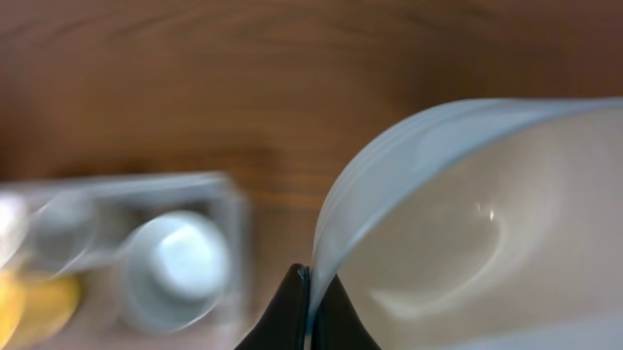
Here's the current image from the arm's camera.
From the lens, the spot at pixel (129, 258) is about thirty-nine centimetres away.
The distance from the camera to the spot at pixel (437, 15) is forty-one centimetres.
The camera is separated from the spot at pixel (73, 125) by forty-six centimetres.
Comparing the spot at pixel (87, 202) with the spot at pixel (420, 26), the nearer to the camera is the spot at pixel (87, 202).
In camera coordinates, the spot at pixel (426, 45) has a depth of forty-one centimetres.
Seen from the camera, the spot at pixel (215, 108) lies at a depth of forty-three centimetres.
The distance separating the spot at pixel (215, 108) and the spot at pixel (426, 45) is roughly twenty-nine centimetres.
